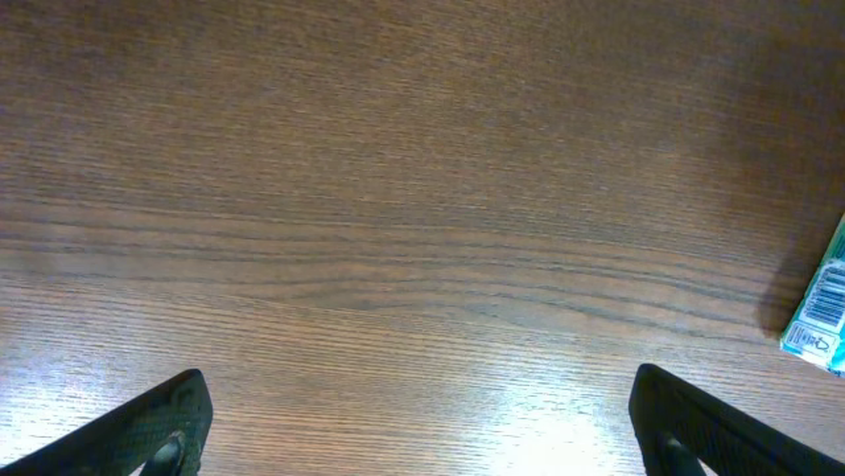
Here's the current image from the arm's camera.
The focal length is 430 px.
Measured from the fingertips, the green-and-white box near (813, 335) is 21.4 centimetres away.
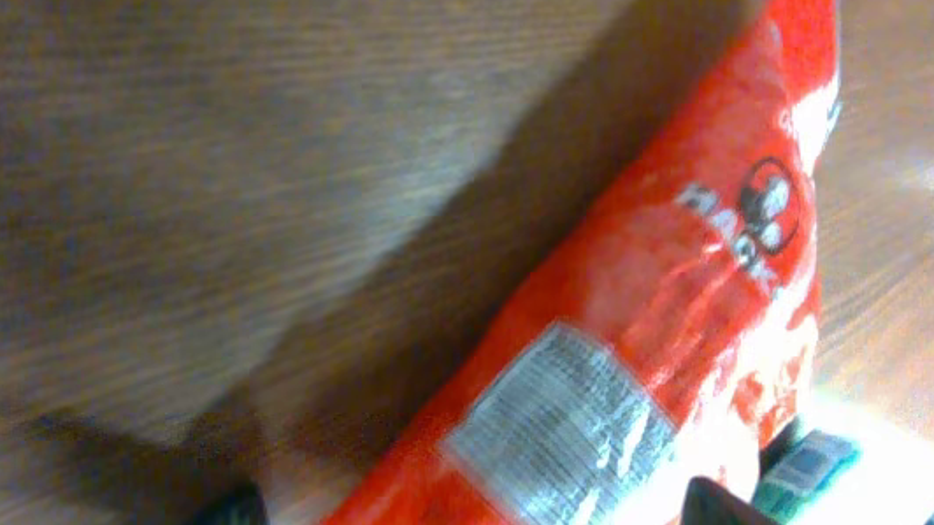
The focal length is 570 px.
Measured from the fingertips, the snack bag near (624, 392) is 3.3 centimetres away.
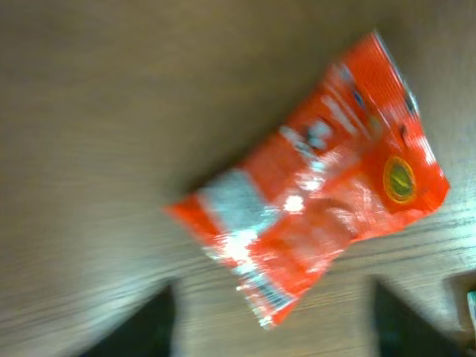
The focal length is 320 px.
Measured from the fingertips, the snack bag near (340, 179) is 10.4 centimetres away.
